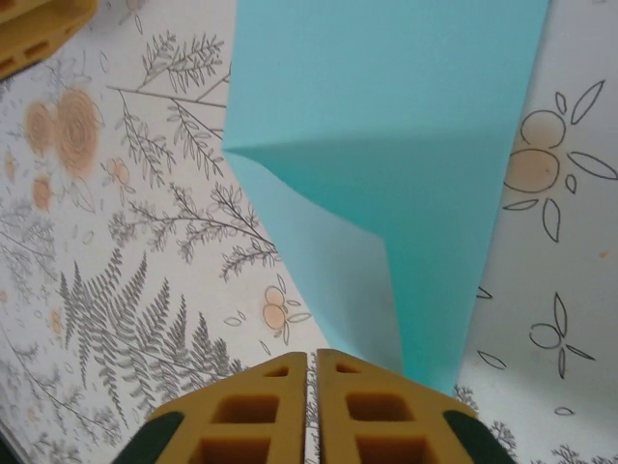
- Estimate the camera's range to pixel (521, 404).
A: 6.0 centimetres
B: 10.0 centimetres
- B
- please estimate depth for pixel (100, 290)
A: 20.7 centimetres
B: 14.6 centimetres
- A
- Tell me the distance from the viewpoint to pixel (167, 140).
A: 8.7 centimetres
B: 16.4 centimetres
- B
- what is distance of pixel (309, 95) to the camera
A: 12.4 centimetres
B: 22.6 centimetres
- A
- What's nearer the camera in this picture, pixel (399, 381) or pixel (385, 144)?
A: pixel (385, 144)
B: pixel (399, 381)
- B
- Camera distance of pixel (95, 90)?
A: 5.6 centimetres
B: 10.3 centimetres
C: 18.9 centimetres
- C
- Measure pixel (95, 90) to pixel (167, 140), straight line.
A: 6.2 centimetres
B: 16.6 centimetres
C: 10.1 centimetres
- A
